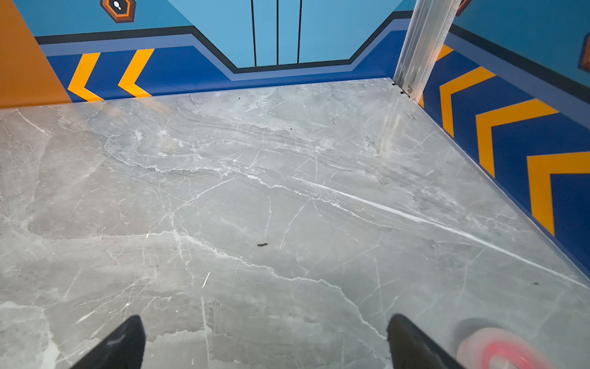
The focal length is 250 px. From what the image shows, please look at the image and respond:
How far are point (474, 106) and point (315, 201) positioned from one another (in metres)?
0.278

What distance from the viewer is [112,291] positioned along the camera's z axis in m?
0.171

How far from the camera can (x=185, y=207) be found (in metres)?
0.227

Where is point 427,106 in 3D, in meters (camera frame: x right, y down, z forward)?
(0.223, -0.124, 0.452)

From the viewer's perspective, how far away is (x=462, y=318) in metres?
0.180

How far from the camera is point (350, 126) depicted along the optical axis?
0.330m

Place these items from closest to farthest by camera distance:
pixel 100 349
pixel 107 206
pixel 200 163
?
pixel 100 349, pixel 107 206, pixel 200 163

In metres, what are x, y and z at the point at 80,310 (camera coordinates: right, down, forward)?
(-0.155, 0.086, 0.160)

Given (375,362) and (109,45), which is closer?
(375,362)

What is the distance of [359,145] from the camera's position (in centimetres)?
30.4

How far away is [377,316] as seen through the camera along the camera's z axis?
0.577 feet

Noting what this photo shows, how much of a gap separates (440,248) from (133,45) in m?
0.465

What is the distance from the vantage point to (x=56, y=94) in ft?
1.220

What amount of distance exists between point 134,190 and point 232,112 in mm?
166

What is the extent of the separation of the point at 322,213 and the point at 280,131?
130mm

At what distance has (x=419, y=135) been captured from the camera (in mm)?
320

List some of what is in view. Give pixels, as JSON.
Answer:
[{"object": "red ring", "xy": [489, 351]}]

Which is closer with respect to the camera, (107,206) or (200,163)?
(107,206)
